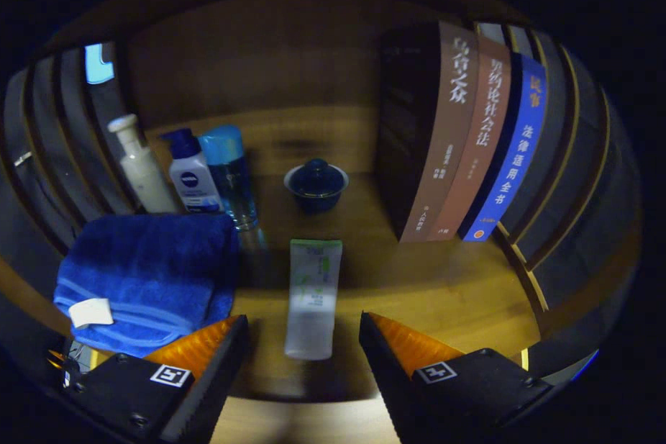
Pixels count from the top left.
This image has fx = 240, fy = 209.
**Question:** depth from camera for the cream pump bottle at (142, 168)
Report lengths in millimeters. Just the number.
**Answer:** 215

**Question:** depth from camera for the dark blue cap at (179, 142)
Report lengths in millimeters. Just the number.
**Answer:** 220

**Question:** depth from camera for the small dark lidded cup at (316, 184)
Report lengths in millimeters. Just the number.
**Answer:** 259

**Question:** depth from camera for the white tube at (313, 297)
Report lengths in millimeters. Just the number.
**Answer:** 204

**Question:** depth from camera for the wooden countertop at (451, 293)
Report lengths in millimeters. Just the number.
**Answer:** 192

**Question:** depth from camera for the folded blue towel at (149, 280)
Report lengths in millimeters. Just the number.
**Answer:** 154

